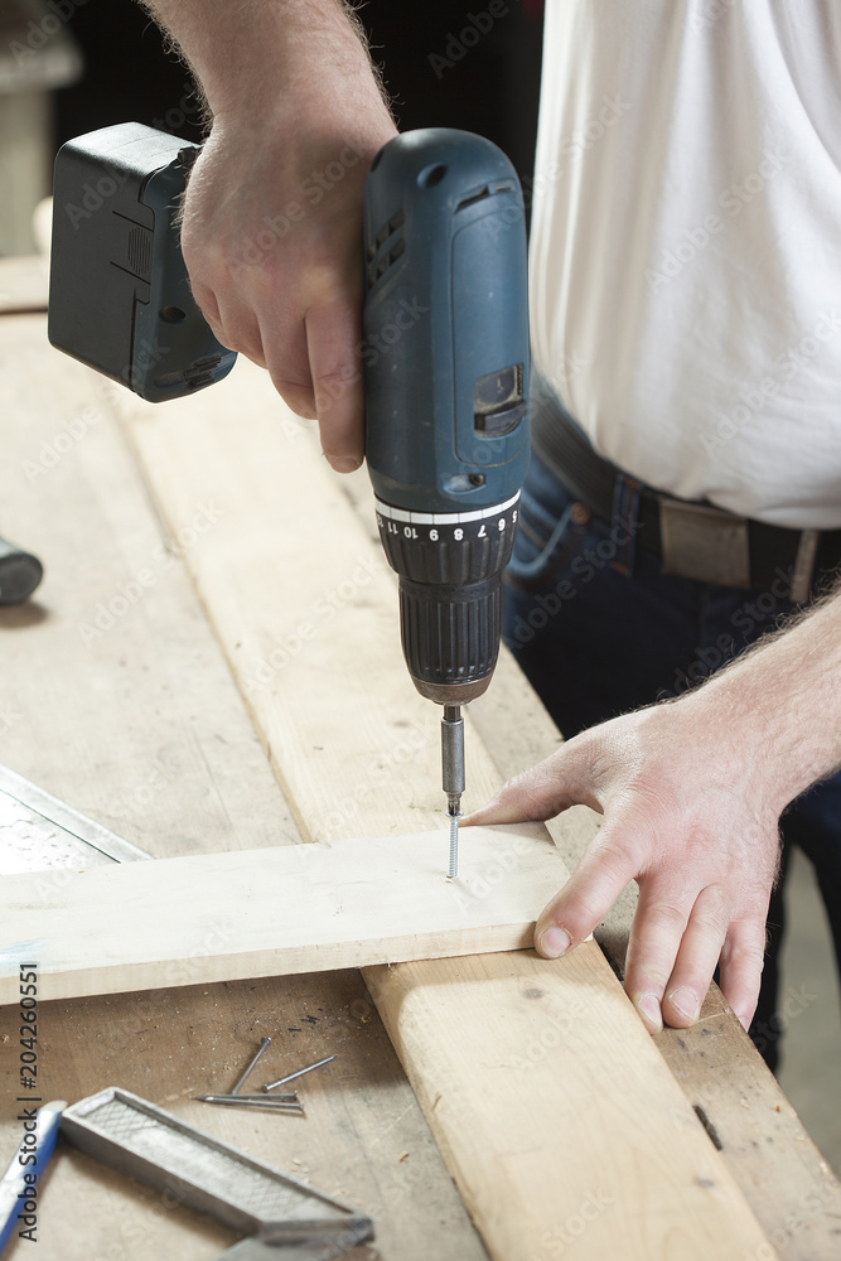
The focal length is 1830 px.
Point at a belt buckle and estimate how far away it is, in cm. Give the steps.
Location: (704, 544)
Endpoints: (660, 512), (749, 575)
Apparent size = √((749 − 660)² + (575 − 512)²) = 109 px
Actual size ≈ 5.1 cm
Distance from the camera = focal length × actual size / apparent size = 1830 × 5.1 / 109 = 85.6 cm
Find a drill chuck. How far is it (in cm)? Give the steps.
Location: (450, 594)
Endpoints: (448, 513), (453, 703)
Apparent size = √((453 − 448)² + (703 − 513)²) = 190 px
Actual size ≈ 6.7 cm
Distance from the camera = focal length × actual size / apparent size = 1830 × 6.7 / 190 = 64.5 cm
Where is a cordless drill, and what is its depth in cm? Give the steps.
Location: (401, 351)
Endpoints: (124, 124), (512, 542)
Apparent size = √((512 − 124)² + (542 − 124)²) = 570 px
Actual size ≈ 19.7 cm
Distance from the camera = focal length × actual size / apparent size = 1830 × 19.7 / 570 = 63.2 cm
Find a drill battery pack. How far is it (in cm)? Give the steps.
Location: (129, 264)
Endpoints: (101, 130), (154, 400)
Apparent size = √((154 − 101)² + (400 − 130)²) = 275 px
Actual size ≈ 10.9 cm
Distance from the camera = focal length × actual size / apparent size = 1830 × 10.9 / 275 = 72.5 cm
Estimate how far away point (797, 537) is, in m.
0.83
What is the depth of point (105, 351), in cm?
74.8
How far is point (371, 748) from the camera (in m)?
0.76
